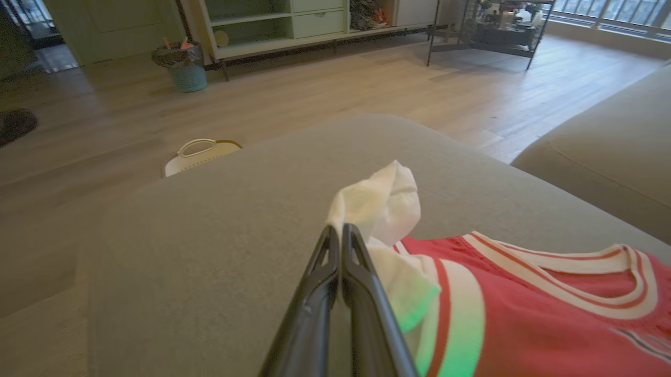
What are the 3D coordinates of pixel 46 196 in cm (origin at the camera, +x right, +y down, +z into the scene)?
(-109.1, -5.3, 92.8)

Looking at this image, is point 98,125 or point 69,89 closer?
point 98,125

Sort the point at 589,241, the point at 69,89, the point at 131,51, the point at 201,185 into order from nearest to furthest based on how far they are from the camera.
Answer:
the point at 589,241 < the point at 201,185 < the point at 69,89 < the point at 131,51

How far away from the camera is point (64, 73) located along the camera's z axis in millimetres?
2181

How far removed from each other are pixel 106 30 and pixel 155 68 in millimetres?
640

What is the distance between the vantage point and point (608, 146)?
41.2 centimetres

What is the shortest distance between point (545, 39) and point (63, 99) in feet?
13.831

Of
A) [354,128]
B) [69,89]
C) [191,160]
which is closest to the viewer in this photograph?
[354,128]

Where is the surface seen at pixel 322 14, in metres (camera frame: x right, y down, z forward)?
(-0.099, -1.409, 1.842)

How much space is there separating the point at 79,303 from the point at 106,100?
1.627m

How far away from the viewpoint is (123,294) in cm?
23.2

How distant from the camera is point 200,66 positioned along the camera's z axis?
1.597 m

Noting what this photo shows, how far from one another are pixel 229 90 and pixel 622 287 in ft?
6.273

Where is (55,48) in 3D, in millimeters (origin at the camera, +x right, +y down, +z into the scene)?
(-2674, -1547, 2296)

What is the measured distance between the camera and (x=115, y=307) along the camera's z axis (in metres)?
0.226

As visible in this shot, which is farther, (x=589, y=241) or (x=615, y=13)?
(x=615, y=13)

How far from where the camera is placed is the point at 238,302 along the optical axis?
207mm

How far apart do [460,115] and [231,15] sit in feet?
5.274

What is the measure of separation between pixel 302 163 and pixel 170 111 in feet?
4.906

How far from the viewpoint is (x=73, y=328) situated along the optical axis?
56.6 centimetres

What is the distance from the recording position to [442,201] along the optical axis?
27.5 centimetres

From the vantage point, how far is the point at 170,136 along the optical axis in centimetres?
123.0
